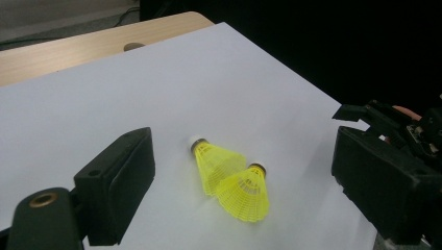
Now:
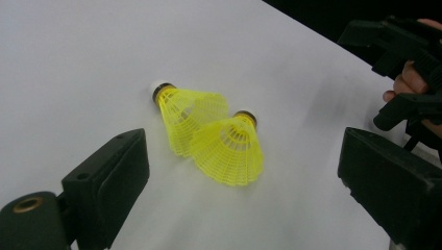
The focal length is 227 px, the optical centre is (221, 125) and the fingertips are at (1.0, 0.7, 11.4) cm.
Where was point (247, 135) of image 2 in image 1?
[257, 182]
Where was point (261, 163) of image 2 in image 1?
[267, 206]
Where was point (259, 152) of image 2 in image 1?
[266, 197]
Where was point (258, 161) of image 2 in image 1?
[265, 204]
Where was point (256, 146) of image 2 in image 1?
[264, 191]
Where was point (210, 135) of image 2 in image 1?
[231, 182]
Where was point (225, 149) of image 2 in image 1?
[241, 192]
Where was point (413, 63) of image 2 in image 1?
[388, 137]
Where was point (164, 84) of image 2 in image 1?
[200, 139]
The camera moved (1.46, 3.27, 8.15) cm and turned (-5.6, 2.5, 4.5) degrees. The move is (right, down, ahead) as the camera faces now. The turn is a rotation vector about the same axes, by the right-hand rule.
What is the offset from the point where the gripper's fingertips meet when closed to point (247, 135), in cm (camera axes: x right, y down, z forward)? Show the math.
In image 1: (257, 182)
Lens distortion: small
Without the rotation = (257, 182) rotated by (5.6, -2.5, -4.5) degrees = (250, 156)
Shift in y = 156 − 135 = 21 px
Pixels from centre = 156 − 125 = 31 px
Depth = (focal length × move down − pixels from centre × move ahead) ÷ shift = (227 × 3.27 − 31 × 8.15) ÷ 21 = (742.29 − 252.65) ÷ 21 = 489.64 ÷ 21 = 23.3 cm
Right of the camera = (x − centre x) × depth ÷ focal length = (247 − 221) × 23.3 ÷ 227 = 2.7 cm
Down from the camera = (y − centre y) × depth ÷ focal length = (135 − 125) × 23.3 ÷ 227 = 1.0 cm
Offset = (right, down, depth) − fingertips = (2.7, 1.0, 23.3) − (1.0, 0.7, 11.4) = (1.7, 0.3, 11.9) cm
Between the fingers? no
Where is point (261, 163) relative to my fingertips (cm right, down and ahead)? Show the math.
In image 1: (267, 206)
Lens distortion: small, but the point shifts too little to triangulate reliably
Depth by eye ≈ 18.8 cm
Right of the camera = (x − centre x) × depth ÷ focal length = (261 − 221) × 18.8 ÷ 227 = 3.3 cm
Down from the camera = (y − centre y) × depth ÷ focal length = (163 − 125) × 18.8 ÷ 227 = 3.1 cm
Offset = (right, down, depth) − fingertips = (3.3, 3.1, 18.8) − (1.0, 0.7, 11.4) = (2.3, 2.4, 7.4) cm
Between the fingers? no
